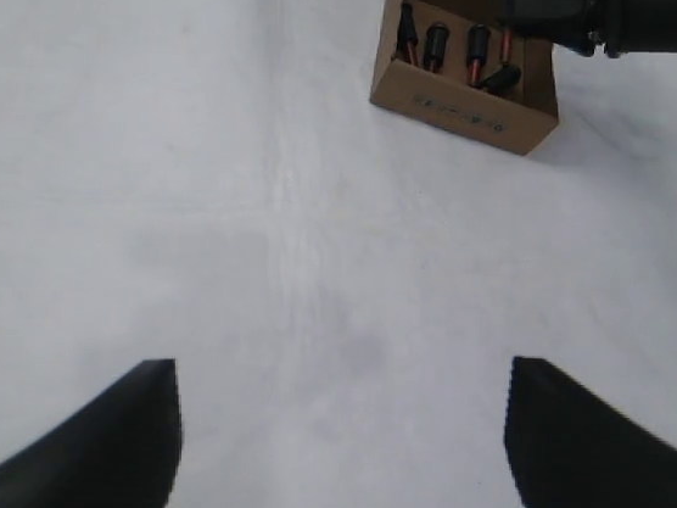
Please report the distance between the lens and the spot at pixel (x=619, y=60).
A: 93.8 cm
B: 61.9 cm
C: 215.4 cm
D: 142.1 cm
B
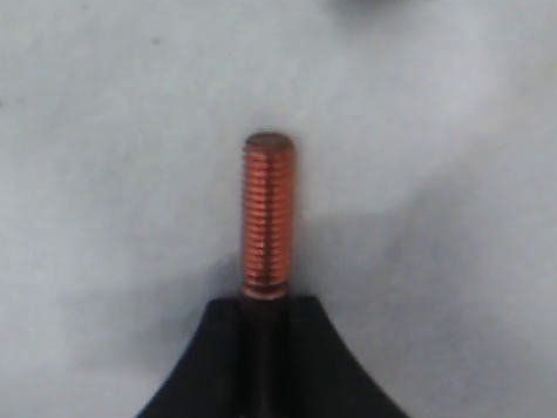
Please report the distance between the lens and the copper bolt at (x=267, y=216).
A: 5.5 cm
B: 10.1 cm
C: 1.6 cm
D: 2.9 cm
B
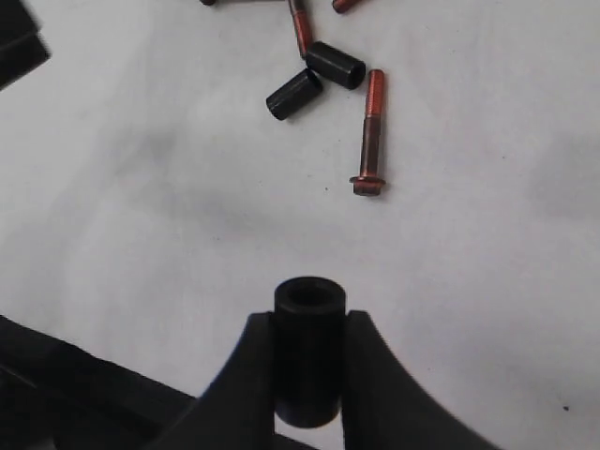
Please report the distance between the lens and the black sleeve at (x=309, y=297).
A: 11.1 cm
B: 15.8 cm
A
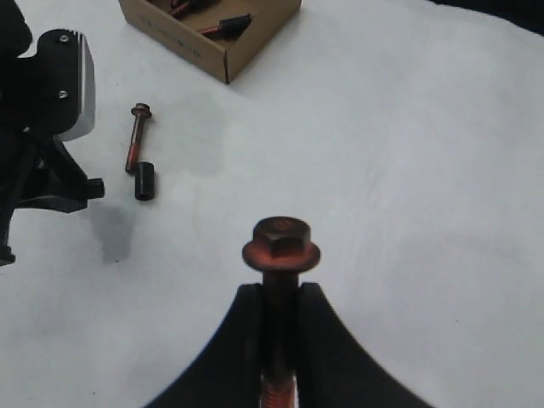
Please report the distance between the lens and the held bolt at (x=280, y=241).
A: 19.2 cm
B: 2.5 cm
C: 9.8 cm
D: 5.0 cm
C
